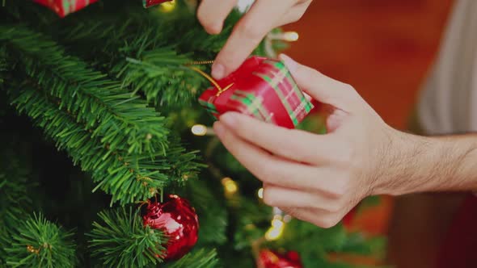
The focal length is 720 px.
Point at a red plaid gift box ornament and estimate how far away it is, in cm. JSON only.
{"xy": [259, 94], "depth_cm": 41.6}
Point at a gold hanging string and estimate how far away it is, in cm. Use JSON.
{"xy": [208, 76], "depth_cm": 44.1}
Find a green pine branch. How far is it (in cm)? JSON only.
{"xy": [90, 150], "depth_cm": 43.4}
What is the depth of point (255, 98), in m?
0.415
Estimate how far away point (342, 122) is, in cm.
44.4
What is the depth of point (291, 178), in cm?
42.4
